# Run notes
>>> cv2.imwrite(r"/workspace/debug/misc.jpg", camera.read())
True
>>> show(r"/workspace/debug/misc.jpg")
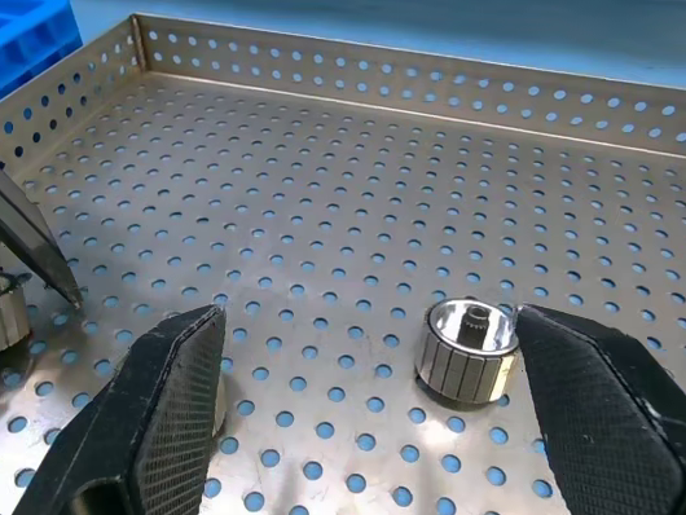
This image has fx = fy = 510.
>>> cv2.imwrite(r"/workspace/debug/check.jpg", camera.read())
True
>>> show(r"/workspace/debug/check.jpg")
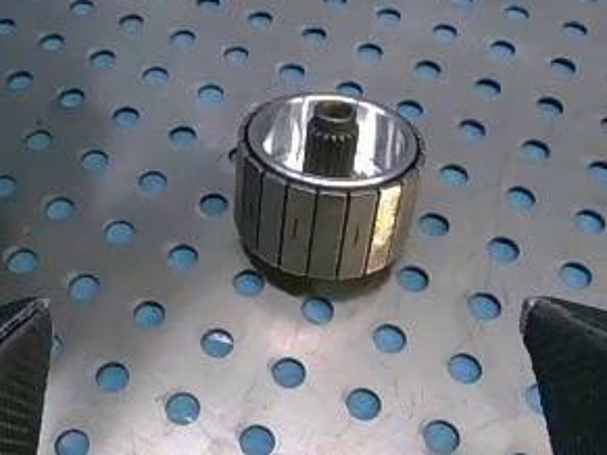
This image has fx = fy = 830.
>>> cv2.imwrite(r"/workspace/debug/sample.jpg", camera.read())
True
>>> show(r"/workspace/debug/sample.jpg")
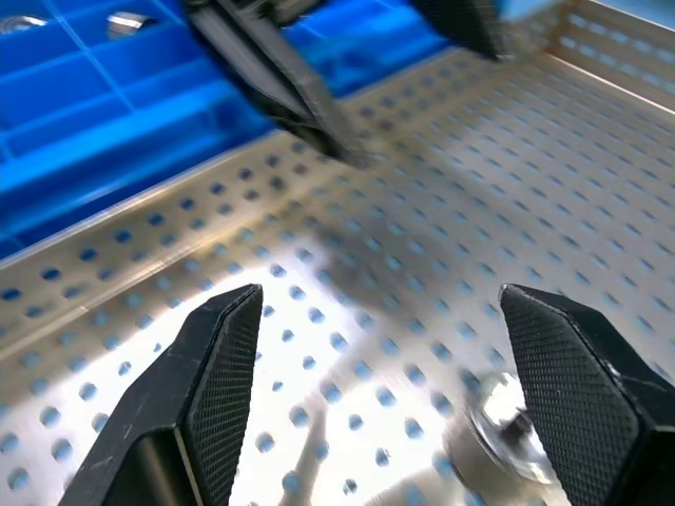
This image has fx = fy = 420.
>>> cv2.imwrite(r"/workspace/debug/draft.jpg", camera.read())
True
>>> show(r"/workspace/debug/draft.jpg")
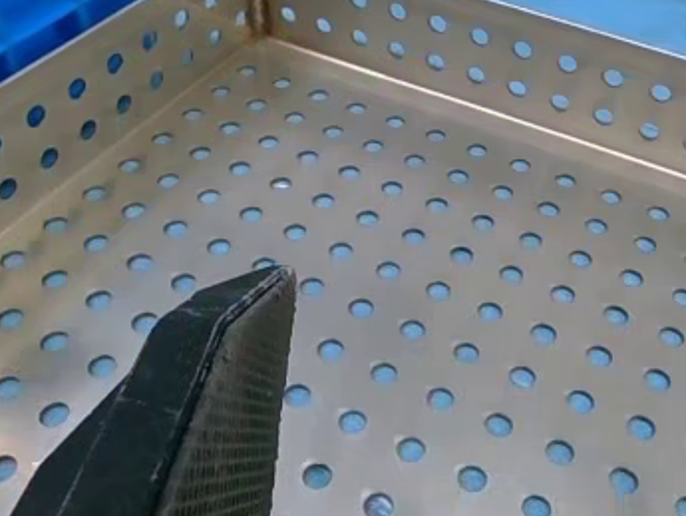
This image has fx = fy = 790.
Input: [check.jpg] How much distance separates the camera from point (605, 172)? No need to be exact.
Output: roughly 202 millimeters
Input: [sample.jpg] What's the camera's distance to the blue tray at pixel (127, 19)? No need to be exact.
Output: roughly 257 millimeters
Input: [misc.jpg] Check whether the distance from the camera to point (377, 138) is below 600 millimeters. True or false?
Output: true
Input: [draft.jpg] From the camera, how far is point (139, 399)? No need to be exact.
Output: roughly 72 millimeters
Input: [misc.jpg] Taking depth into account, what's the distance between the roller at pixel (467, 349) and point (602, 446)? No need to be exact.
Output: roughly 112 millimeters
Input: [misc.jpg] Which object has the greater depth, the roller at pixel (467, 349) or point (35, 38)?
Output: point (35, 38)
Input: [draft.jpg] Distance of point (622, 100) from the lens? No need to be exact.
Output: roughly 236 millimeters
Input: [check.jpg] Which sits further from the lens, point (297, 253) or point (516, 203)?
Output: point (516, 203)
